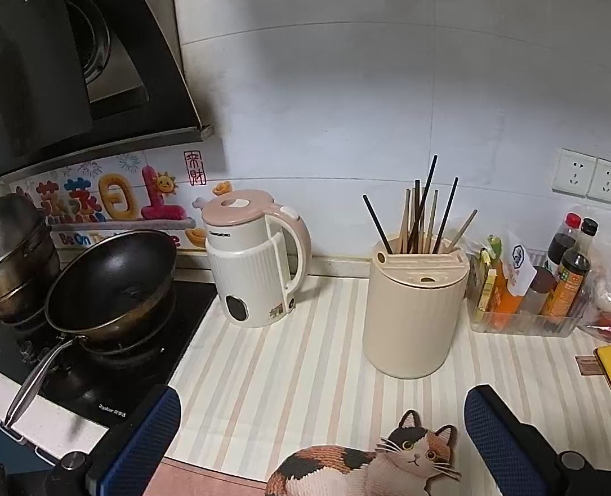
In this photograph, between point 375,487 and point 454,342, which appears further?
point 454,342

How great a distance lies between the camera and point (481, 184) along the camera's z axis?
0.596 m

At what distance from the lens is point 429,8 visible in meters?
0.439

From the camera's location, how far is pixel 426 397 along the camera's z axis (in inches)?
19.81

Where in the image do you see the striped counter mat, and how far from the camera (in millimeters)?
(295,366), 584 millimeters

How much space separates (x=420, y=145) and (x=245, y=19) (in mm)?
390

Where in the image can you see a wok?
(109, 281)

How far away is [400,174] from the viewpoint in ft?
2.061

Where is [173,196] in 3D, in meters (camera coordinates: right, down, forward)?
(-0.309, -0.125, 0.764)

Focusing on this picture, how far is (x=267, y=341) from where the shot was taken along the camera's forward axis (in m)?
0.636

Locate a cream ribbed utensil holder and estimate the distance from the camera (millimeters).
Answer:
(412,315), 457 millimeters

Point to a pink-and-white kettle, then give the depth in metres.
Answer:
(255, 264), 0.598 metres

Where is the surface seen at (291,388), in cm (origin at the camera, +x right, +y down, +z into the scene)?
(-2.5, 23.4, 54.6)

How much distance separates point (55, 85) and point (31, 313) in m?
0.588

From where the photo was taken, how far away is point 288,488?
0.397m

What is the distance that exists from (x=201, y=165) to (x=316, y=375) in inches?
19.12

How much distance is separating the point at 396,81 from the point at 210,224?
0.399 m

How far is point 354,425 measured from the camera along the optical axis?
0.478m

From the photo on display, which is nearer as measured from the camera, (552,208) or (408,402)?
(408,402)

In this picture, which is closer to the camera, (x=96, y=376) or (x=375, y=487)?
(x=375, y=487)

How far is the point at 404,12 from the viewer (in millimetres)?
454
